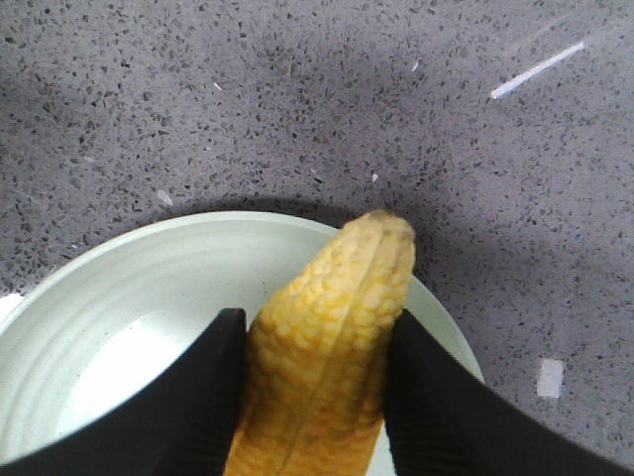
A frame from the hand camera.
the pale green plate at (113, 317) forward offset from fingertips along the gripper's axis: 6.1 centimetres.
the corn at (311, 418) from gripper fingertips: 2.0 centimetres.
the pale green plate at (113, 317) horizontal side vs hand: Left.
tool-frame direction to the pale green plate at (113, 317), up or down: Down.
